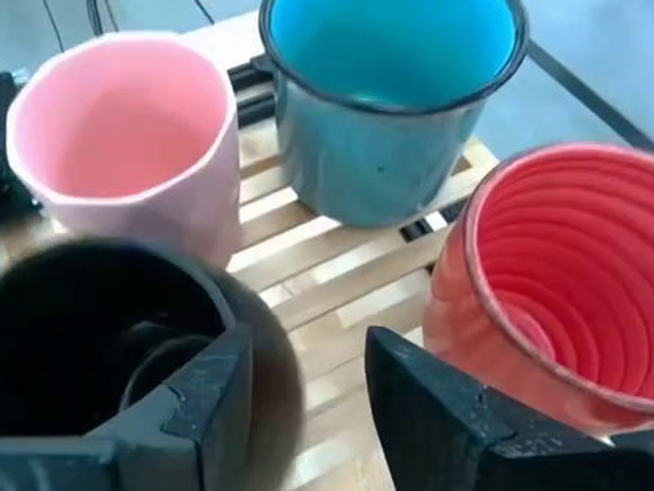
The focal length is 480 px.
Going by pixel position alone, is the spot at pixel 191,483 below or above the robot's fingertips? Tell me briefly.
The spot at pixel 191,483 appears below the robot's fingertips in the shot.

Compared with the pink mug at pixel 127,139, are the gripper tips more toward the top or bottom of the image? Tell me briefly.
The gripper tips are closer to the bottom edge than the pink mug at pixel 127,139.

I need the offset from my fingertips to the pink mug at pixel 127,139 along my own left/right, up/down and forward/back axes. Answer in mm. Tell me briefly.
Roughly 71 millimetres left, 35 millimetres up and 116 millimetres forward.

